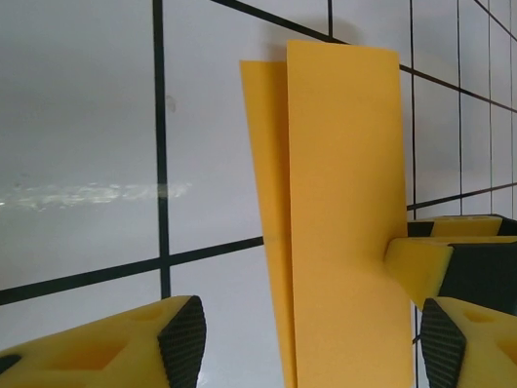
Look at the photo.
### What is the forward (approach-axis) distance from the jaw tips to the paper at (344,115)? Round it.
Estimated 12 centimetres.

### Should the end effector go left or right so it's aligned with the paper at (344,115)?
Confirmed: right.

